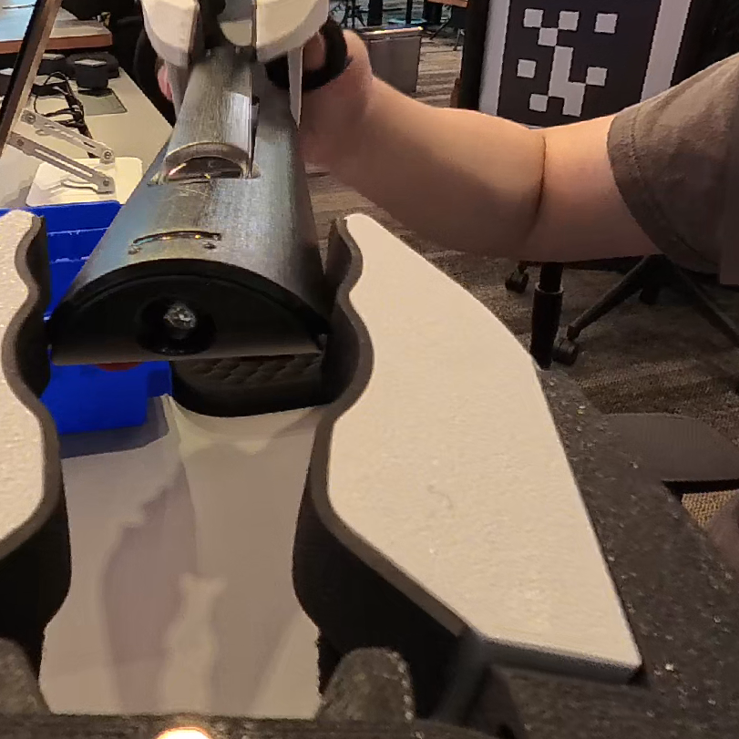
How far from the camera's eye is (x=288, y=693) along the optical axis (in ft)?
1.215

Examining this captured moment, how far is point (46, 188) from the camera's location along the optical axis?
965mm

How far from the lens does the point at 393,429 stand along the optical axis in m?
0.088

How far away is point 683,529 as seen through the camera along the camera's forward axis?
85mm

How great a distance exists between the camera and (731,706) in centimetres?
7.1

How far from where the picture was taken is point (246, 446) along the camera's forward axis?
515 millimetres

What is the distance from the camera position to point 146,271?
97mm
